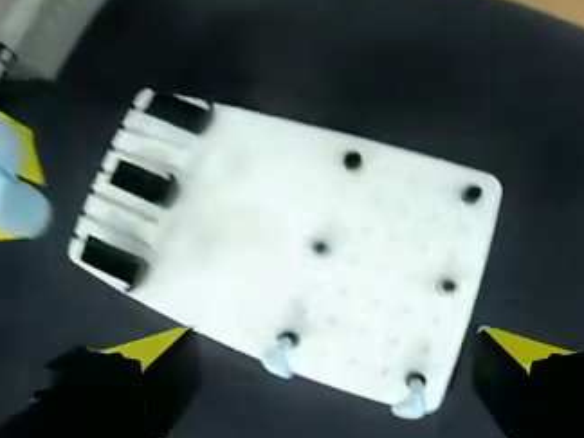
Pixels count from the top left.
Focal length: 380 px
### What depth does the camera see the spot at 404,91 at?
A. 45.0 centimeters B. 77.8 centimeters C. 26.0 centimeters
C. 26.0 centimeters

### Depth comparison between the spot at 141,27 and the spot at 509,204: which is farther?
A. the spot at 509,204 B. the spot at 141,27
B. the spot at 141,27

### Which lies at a shorter distance from the camera: the spot at 494,228 or the spot at 163,69?
A. the spot at 494,228 B. the spot at 163,69
A. the spot at 494,228

### distance from camera to the spot at 440,258?
A. 32.0 centimeters B. 22.3 centimeters
B. 22.3 centimeters

### Work out how far the spot at 209,404 is from the camera's viewpoint.
A. 23.6 centimeters B. 10.9 centimeters
A. 23.6 centimeters

